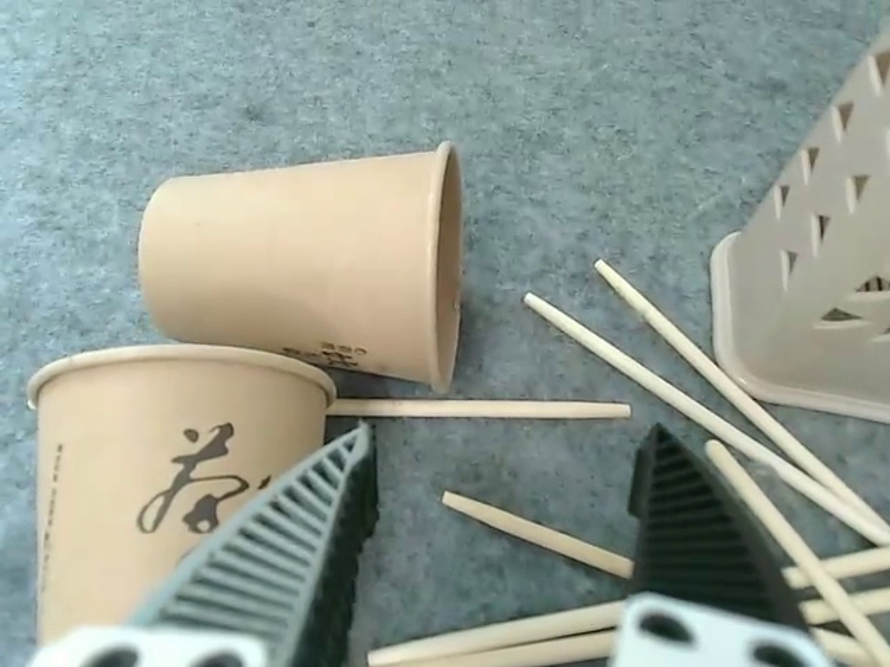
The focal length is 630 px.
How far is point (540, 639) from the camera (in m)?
0.165
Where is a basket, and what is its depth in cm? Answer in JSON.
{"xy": [821, 278], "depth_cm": 15.6}
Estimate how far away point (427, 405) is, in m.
0.192
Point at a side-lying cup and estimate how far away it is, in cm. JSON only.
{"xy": [299, 266], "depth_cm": 15.4}
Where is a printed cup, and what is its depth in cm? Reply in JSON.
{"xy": [155, 474], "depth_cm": 12.2}
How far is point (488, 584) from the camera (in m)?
0.173
